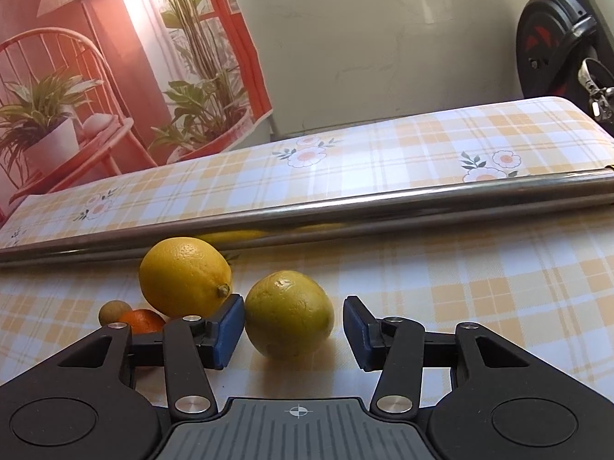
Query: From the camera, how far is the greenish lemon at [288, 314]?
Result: 13.5 cm.
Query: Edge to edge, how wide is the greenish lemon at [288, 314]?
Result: 3.8 cm.
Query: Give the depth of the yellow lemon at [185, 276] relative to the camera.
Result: 18.9 cm.
